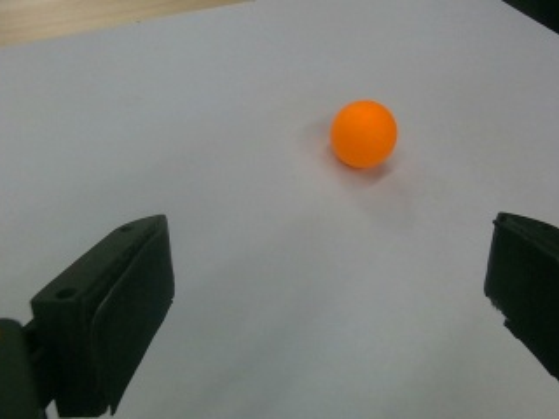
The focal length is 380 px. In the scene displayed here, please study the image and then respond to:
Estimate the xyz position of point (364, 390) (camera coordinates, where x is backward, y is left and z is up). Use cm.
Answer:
(-16.1, -3.6, -7.8)

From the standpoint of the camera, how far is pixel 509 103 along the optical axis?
30.9 cm

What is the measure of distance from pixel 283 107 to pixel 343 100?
4.7cm

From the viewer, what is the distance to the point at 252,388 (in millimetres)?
155

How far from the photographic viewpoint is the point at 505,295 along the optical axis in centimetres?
7.5

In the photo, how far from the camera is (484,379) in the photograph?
0.17 meters

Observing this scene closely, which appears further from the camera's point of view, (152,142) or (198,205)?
(152,142)

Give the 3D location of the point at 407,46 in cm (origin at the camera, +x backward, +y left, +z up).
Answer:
(-33.7, -11.6, 14.7)

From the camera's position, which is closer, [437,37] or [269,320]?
[269,320]

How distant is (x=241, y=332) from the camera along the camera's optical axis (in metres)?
0.17

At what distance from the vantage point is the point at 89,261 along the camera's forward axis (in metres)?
0.07

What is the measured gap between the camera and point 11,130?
213 mm

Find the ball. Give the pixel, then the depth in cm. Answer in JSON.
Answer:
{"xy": [362, 133], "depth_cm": 21.3}

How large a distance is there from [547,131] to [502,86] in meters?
0.06

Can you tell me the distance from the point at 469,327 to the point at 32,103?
27.2 centimetres

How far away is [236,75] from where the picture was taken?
0.892 ft

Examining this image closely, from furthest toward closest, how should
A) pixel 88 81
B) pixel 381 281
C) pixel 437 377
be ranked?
pixel 88 81 > pixel 381 281 > pixel 437 377

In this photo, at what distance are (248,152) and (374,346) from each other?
0.424 feet
